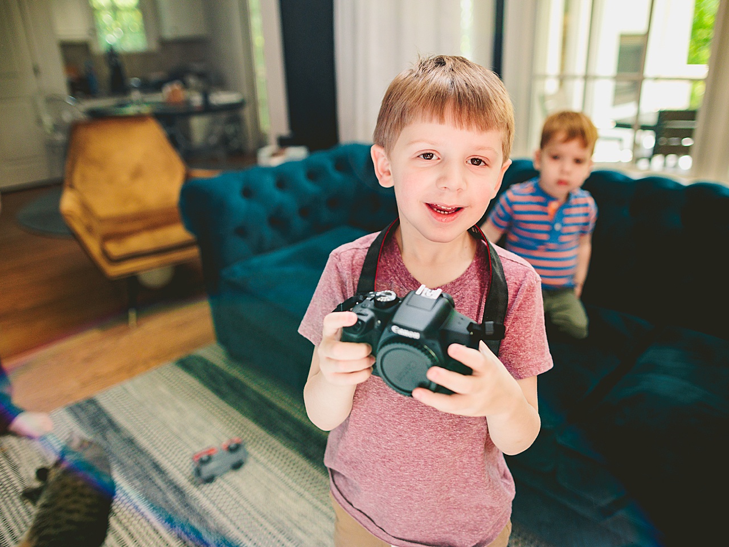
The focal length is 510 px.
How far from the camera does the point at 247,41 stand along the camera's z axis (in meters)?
5.25

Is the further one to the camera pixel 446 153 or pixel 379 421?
pixel 379 421

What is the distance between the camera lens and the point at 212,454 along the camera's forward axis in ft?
4.56

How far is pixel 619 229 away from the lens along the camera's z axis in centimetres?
141

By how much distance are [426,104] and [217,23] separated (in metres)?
5.68

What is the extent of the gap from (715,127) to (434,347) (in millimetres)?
1615

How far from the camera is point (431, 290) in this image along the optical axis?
462 mm

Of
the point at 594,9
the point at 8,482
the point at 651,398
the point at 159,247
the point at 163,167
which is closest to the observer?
the point at 651,398

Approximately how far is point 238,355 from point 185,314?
22.6 inches

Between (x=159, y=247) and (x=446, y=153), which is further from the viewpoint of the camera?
(x=159, y=247)

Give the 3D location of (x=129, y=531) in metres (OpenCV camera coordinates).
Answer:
(-0.56, 0.61, 1.21)

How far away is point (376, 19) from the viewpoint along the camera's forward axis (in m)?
1.82

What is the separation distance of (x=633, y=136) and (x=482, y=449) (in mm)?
1538

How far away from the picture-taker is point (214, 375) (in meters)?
1.80

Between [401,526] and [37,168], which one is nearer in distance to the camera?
[401,526]

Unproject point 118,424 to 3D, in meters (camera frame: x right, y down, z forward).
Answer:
(-0.76, 0.47, 1.57)

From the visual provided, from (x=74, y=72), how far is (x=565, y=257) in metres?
2.51

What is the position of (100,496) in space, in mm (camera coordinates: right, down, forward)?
(-665, 562, 1282)

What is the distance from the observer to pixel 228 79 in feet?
18.5

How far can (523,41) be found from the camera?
5.94 ft

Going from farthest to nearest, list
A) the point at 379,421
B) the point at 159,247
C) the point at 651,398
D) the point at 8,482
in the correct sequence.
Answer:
the point at 159,247 → the point at 8,482 → the point at 651,398 → the point at 379,421

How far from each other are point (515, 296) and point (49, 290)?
8.68 feet

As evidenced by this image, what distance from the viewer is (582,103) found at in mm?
1826
